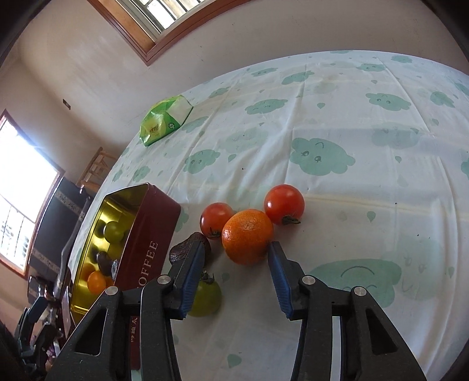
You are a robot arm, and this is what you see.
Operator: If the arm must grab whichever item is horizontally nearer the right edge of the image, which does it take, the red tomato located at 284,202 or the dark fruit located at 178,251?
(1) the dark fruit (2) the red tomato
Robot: (2) the red tomato
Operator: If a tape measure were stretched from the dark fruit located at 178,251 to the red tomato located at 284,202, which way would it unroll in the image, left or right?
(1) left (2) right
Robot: (2) right
